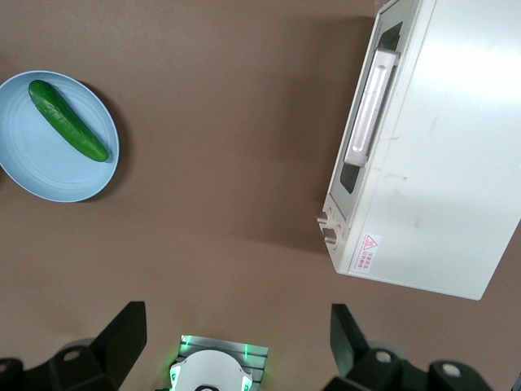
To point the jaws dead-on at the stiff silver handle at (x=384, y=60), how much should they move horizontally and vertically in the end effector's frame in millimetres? 144 mm to the right and 179 mm up to line up with the stiff silver handle at (x=384, y=60).
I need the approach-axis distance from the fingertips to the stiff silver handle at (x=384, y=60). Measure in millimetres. 220 mm in the pointing direction.
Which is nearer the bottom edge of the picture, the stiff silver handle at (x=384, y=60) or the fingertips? The fingertips are closer to the bottom edge than the stiff silver handle at (x=384, y=60).
